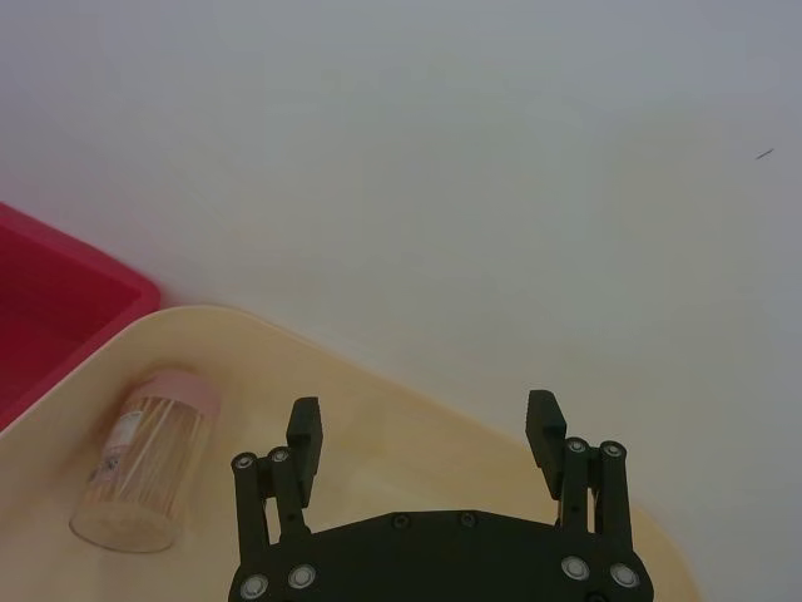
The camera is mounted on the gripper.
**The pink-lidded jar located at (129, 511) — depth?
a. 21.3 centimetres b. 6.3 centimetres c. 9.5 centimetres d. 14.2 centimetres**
a

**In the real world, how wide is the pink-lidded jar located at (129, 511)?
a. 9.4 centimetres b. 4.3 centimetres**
b

